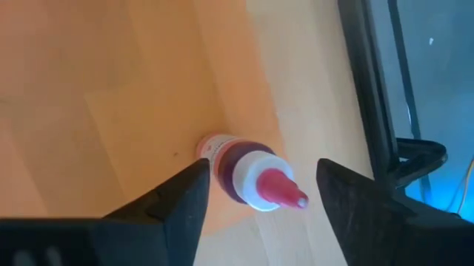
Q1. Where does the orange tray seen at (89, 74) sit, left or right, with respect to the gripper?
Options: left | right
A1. left

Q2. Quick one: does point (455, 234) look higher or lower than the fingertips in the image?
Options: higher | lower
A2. lower

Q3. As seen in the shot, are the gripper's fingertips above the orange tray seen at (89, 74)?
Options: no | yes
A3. no

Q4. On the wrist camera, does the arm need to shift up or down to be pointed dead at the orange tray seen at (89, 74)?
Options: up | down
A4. up

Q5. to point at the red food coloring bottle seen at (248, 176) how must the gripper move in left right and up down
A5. 5 millimeters to the left; 4 millimeters down.

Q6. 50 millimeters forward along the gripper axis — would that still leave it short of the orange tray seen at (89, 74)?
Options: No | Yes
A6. Yes

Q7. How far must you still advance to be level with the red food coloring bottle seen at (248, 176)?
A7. 5 millimeters.

